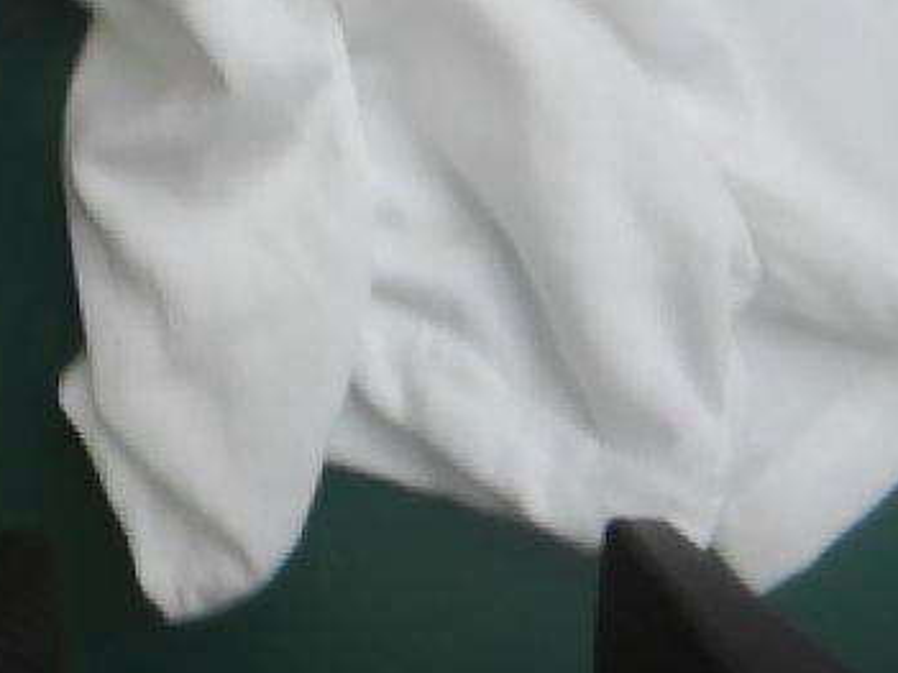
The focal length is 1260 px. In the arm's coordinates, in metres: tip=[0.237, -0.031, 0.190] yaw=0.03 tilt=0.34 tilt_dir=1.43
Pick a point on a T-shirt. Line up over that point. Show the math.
T-shirt: at (535, 113)
Going straight down, the gripper lands at: (294, 450)
Gap right in the image ~ 0.049 m
Gap up in the image ~ 0.060 m
Image right, in the arm's axes = (cos(yaw), sin(yaw)) = (cos(0.03), sin(0.03)) = (1.000, 0.030)
Image up, in the arm's axes = (-sin(yaw), cos(yaw)) = (-0.030, 1.000)
Move = gap right * image right + gap up * image up = 0.049 * (1.000, 0.030) + 0.060 * (-0.030, 1.000) = (0.047, 0.061) m
Target = tip + move = (0.237, -0.031) + (0.047, 0.061) = (0.284, 0.030) m
Length of the move = sqrt(0.047**2 + 0.061**2) = 0.077 m
Already lined up (within 0.02 m)? 0.077 >= 0.02, so no
